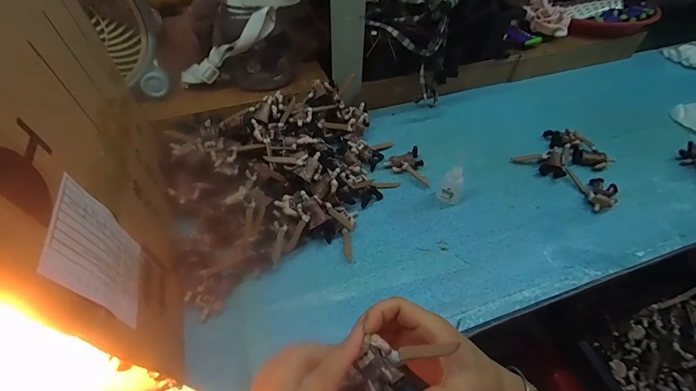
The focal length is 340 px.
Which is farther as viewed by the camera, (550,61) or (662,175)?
(550,61)

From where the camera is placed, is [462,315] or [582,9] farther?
[582,9]

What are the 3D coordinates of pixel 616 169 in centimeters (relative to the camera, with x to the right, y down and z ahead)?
(45.3, -4.4, 57.1)

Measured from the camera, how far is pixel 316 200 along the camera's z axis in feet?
1.456

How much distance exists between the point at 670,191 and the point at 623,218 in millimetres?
137

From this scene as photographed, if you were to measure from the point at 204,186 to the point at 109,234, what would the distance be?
0.638 ft

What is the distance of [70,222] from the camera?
22.6cm

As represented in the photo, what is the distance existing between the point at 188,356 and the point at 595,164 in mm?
653

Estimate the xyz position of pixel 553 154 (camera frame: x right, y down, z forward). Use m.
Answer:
(0.336, -0.066, 0.554)

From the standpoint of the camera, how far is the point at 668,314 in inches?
22.09

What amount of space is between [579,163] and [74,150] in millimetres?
669

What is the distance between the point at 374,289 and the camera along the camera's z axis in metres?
0.416

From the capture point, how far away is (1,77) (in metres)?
0.203

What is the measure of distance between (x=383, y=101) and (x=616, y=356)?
621 mm

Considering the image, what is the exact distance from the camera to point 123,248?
11.08 inches

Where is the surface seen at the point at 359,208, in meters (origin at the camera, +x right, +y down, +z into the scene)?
(0.017, 0.019, 0.493)

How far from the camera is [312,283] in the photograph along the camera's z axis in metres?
0.421

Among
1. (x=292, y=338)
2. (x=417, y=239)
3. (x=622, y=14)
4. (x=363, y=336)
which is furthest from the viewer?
(x=622, y=14)

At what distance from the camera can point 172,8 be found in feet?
2.561

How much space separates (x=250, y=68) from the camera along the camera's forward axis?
54.3 cm

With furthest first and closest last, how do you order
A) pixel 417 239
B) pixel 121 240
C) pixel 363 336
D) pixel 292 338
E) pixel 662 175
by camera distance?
pixel 662 175
pixel 417 239
pixel 292 338
pixel 121 240
pixel 363 336

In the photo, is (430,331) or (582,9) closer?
(430,331)

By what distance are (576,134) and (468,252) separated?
0.327 m
